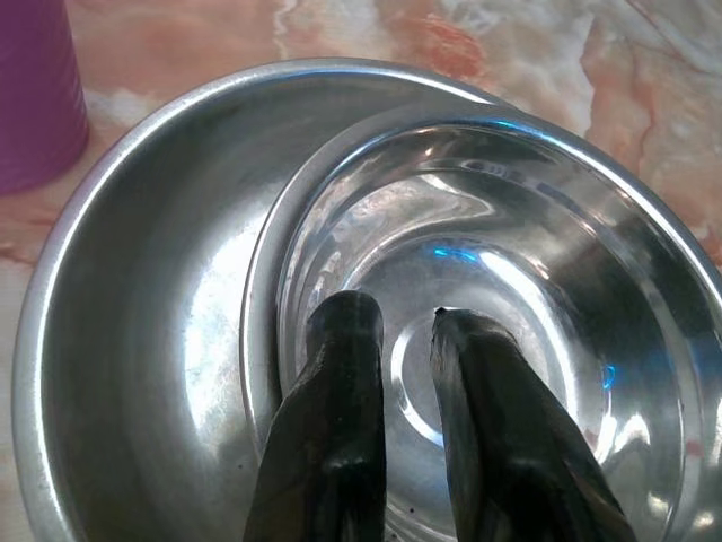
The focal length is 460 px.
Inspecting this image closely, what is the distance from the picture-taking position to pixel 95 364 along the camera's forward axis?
0.353 feet

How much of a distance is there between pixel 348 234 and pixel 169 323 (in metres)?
0.06

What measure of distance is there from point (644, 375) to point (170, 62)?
0.679 feet

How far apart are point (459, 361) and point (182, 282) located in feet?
0.29

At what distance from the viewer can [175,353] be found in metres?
0.12

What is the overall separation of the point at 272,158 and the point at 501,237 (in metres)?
0.09

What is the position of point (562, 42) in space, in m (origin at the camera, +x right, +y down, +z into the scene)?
(0.115, -0.133, 0.261)

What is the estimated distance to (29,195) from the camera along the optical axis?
140 millimetres

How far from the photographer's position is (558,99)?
0.24 m

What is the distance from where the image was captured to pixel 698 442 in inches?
5.14

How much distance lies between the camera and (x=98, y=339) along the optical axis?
0.11m

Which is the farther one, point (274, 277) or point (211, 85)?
point (211, 85)

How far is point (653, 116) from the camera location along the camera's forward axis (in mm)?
257

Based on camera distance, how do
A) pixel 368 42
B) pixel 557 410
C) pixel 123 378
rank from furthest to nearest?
1. pixel 368 42
2. pixel 123 378
3. pixel 557 410

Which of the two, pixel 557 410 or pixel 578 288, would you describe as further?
pixel 578 288

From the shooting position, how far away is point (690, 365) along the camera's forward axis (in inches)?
5.48

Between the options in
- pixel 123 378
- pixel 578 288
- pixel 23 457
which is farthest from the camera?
pixel 578 288

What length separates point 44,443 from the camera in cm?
9.2

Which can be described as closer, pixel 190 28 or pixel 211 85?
pixel 211 85

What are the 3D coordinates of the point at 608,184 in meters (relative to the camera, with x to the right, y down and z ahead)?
(0.080, -0.028, 0.147)

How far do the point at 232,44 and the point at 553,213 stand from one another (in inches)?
5.78

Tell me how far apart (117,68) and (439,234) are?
13.6cm

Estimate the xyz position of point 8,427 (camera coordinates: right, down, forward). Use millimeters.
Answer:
(-90, 40, 114)
